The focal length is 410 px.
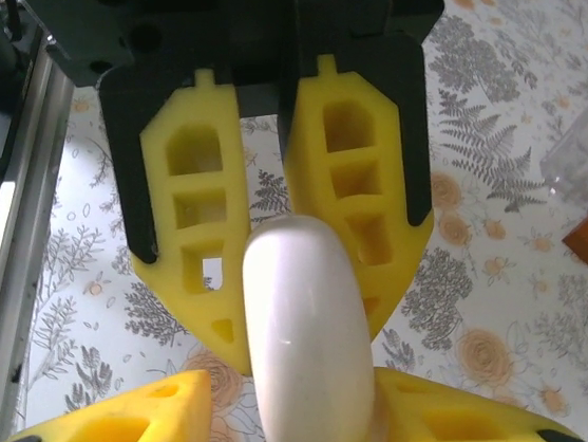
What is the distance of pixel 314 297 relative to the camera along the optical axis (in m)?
0.07

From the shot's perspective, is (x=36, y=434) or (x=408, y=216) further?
(x=408, y=216)

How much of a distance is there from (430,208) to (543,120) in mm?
451

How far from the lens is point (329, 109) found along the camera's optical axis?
0.277ft

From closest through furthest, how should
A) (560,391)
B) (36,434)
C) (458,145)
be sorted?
(36,434), (560,391), (458,145)

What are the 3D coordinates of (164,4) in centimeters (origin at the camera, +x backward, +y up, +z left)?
(-8.0, 4.2, 2.5)

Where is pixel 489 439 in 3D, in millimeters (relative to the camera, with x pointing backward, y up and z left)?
(-66, -35, -31)

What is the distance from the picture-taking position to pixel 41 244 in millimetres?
284

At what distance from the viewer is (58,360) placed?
248mm

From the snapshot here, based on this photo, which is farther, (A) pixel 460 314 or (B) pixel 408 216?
(A) pixel 460 314

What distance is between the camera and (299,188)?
0.10 m

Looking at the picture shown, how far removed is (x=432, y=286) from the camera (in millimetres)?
323

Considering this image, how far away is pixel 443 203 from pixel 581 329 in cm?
14.4

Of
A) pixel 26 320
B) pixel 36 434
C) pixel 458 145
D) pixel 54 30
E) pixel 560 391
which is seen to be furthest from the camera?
pixel 458 145

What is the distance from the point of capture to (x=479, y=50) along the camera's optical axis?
0.50 m

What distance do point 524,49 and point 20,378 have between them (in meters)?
0.61

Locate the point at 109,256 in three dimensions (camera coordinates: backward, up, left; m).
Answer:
(-0.288, -0.025, 0.132)

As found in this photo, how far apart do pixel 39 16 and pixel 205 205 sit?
49mm

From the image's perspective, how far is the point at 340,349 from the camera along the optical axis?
0.07 meters

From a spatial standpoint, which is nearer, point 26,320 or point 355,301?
point 355,301

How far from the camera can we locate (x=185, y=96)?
78 mm

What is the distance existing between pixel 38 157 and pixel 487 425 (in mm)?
356

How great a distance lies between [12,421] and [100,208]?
0.15m
